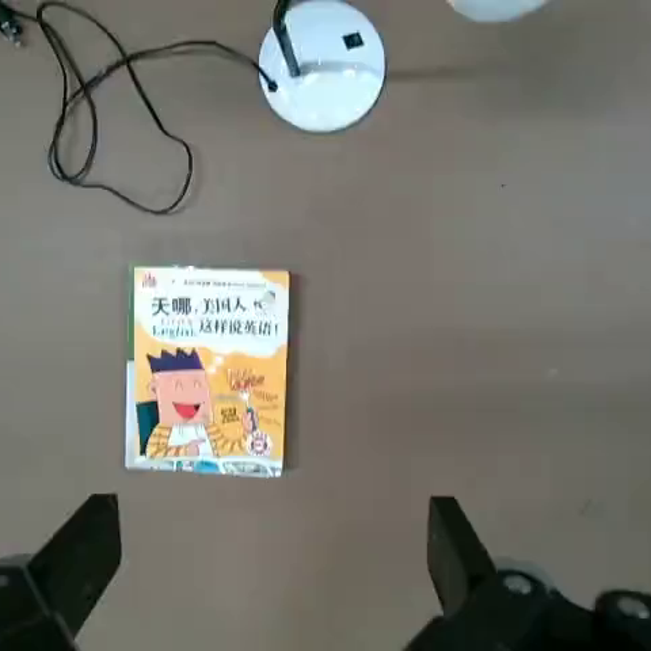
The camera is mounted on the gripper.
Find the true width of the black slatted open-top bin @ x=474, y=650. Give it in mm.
Not in this picture.
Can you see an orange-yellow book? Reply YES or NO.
YES.
